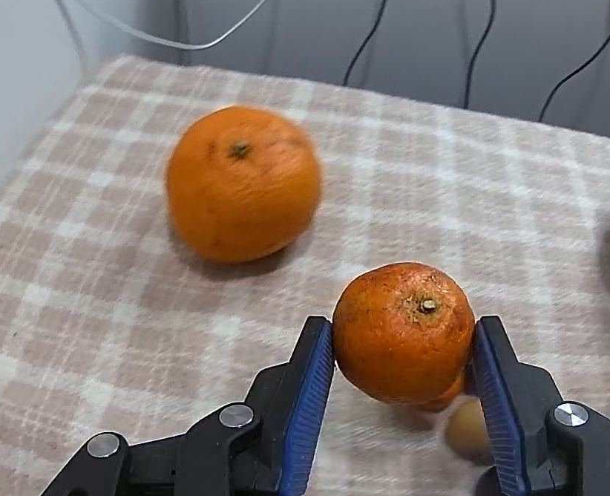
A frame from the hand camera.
What distance separates the surface at column 541, row 430 from the camera? Answer: 0.07 meters
Tell me how far into the scene the surface at column 340, row 274 sits, measured from the camera. Answer: 0.21 meters
Between the surface at column 546, row 209 and the surface at column 340, row 274, what's the distance? Answer: 0.14 meters
From the camera, how far is the surface at column 573, row 359? Answer: 0.19 meters
the camera and the surface at column 167, row 22 less than 0.9 meters apart? Answer yes or no. Answer: yes
